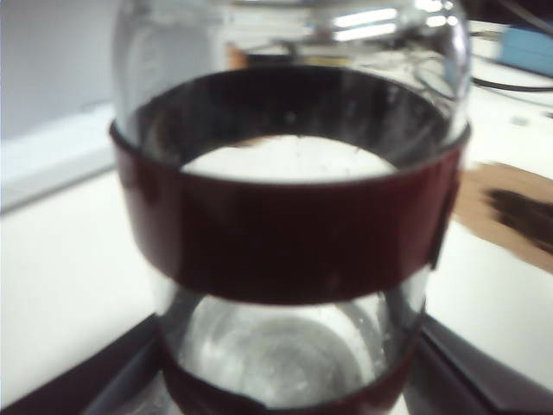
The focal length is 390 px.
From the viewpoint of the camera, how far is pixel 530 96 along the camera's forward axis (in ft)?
1.199

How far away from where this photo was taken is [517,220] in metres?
0.226

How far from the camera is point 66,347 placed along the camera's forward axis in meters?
0.164

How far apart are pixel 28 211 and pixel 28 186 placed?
0.016 m

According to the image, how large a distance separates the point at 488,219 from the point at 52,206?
0.254 m

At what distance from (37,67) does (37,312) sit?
135 millimetres

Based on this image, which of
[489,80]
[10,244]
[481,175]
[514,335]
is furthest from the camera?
[489,80]

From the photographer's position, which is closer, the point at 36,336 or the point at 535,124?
the point at 36,336

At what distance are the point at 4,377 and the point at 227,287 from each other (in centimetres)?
15.4

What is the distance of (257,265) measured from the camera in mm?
51

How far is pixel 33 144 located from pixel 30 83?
38 millimetres

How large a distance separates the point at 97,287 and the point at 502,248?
20.6 cm

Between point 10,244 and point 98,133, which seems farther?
point 98,133

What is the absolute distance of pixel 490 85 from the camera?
15.01 inches

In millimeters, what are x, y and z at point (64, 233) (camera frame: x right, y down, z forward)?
(-121, 13, 218)

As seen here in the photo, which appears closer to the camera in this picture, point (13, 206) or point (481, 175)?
point (13, 206)

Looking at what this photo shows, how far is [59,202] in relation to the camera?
0.233 m

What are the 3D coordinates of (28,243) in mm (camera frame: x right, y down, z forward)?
(-137, 19, 212)

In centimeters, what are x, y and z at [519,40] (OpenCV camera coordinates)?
(25.3, -18.1, 42.2)

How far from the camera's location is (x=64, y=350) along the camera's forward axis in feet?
0.534

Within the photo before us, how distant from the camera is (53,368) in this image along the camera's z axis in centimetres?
15.7

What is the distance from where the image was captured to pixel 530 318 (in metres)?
0.174

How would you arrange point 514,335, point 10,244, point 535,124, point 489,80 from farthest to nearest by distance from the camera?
point 489,80, point 535,124, point 10,244, point 514,335
